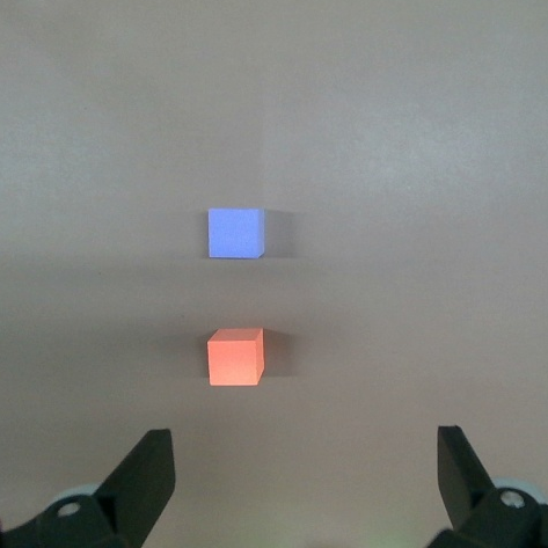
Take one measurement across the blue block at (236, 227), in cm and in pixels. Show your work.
Physical size ≈ 6.0 cm
Endpoints: (236, 209), (236, 257)
Size in the image = 257 − 209 = 48 px
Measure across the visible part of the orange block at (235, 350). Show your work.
Physical size ≈ 7.3 cm
Endpoints: (235, 329), (235, 385)
Size in the image = 385 − 329 = 56 px
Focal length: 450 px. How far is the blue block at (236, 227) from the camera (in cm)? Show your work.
Depth = focal length × physical size ÷ size in the image = 450 × 6.0 ÷ 48 = 56.2 cm
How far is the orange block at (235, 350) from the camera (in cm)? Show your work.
Depth = focal length × physical size ÷ size in the image = 450 × 7.3 ÷ 56 = 58.7 cm
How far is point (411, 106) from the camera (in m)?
0.58
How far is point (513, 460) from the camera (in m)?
0.66
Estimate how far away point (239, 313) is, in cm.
62.6
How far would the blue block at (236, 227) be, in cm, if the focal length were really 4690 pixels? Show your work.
Depth = focal length × physical size ÷ size in the image = 4690 × 6.0 ÷ 48 = 586.2 cm
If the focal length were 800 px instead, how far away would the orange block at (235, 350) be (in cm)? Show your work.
Depth = focal length × physical size ÷ size in the image = 800 × 7.3 ÷ 56 = 104.3 cm
